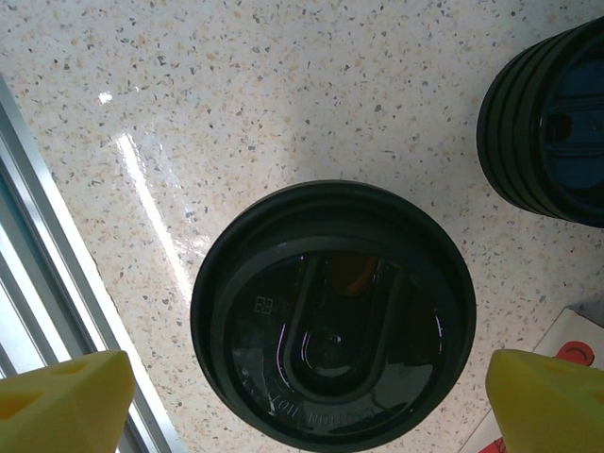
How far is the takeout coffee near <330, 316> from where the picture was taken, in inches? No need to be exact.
4 inches.
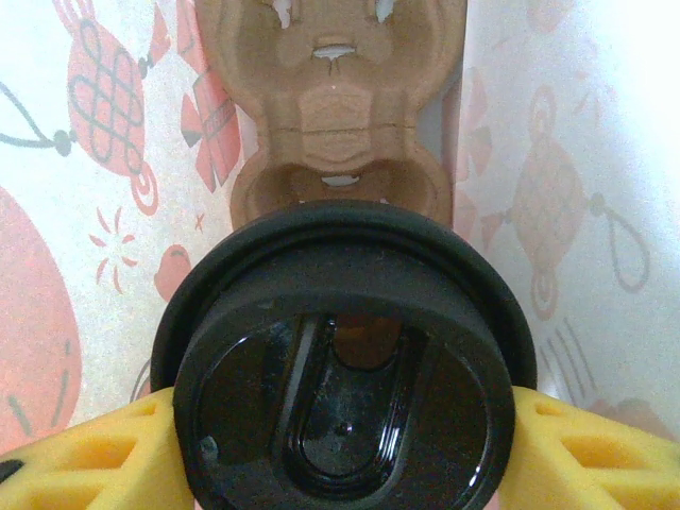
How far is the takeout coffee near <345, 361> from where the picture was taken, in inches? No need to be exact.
3 inches.
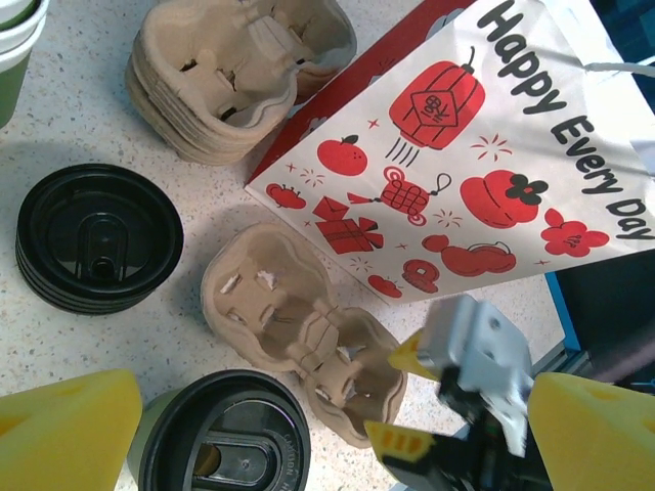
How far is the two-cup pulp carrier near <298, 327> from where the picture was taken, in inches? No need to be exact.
13 inches.
